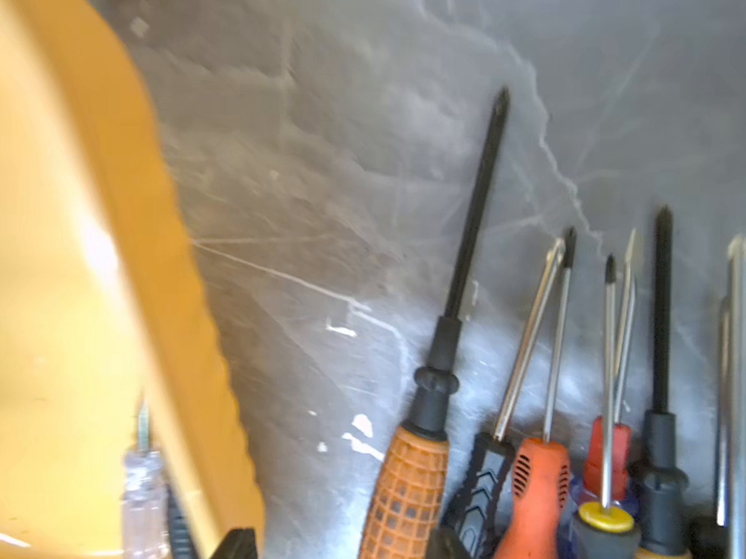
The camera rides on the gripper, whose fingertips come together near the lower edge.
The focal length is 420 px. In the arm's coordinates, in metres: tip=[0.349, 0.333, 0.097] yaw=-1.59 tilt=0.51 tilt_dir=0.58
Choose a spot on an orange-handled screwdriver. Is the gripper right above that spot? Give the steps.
Orange-handled screwdriver: pixel (401, 513)
Spot straight below the gripper: (387, 446)
Error right in the picture ≈ 0.006 m
Error up in the picture ≈ -0.020 m
Picture right, in the arm's axes = (cos(yaw), sin(yaw)) = (cos(-1.59), sin(-1.59)) = (-0.019, -1.000)
Picture up, in the arm's axes = (-sin(yaw), cos(yaw)) = (1.000, -0.019)
Move = error right × picture right + error up × picture up = 0.006 × (-0.019, -1.000) + (-0.020) × (1.000, -0.019) = (-0.020, -0.006) m
Target = tip + move = (0.349, 0.333) + (-0.020, -0.006) = (0.329, 0.327) m
Distance to move = √((-0.020)² + (-0.006)²) = 0.021 m
Lined up (within 0.02 m)? 0.021 ≥ 0.02, so no
